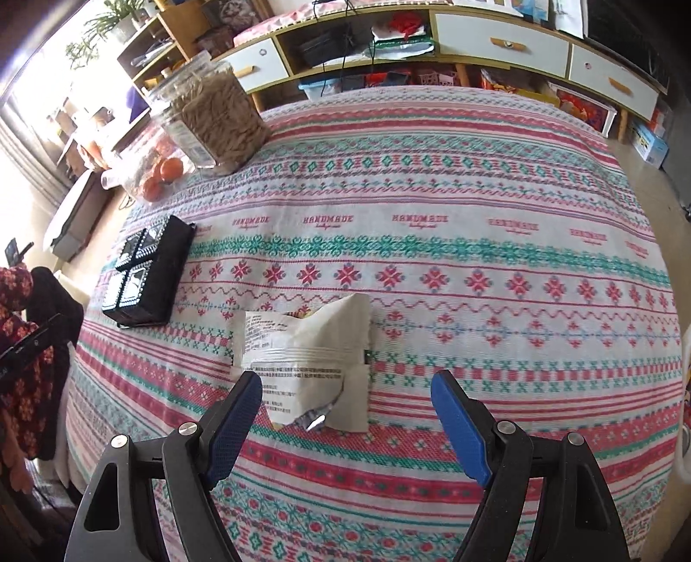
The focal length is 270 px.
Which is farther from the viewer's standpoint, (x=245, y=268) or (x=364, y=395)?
(x=245, y=268)

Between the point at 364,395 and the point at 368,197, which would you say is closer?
the point at 364,395

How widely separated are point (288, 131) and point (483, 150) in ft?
0.708

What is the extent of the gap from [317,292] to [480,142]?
0.206 metres

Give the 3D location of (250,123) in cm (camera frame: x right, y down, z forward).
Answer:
(-11.1, -20.7, 23.9)

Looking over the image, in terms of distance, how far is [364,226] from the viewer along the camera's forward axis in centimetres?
18.7

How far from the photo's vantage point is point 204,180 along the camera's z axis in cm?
27.6

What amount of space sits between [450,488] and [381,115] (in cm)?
33.5

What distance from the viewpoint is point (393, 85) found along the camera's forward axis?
655 mm

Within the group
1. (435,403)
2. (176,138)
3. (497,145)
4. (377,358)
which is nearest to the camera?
(435,403)

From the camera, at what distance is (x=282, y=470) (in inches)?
5.31

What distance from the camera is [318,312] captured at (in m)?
0.150

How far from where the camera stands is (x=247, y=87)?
2.490 ft

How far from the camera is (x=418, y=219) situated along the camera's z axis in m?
0.179

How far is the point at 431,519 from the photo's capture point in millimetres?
105

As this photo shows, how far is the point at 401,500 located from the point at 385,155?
258 mm

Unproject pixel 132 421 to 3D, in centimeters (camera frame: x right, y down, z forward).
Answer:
(-20.2, 11.0, 17.1)
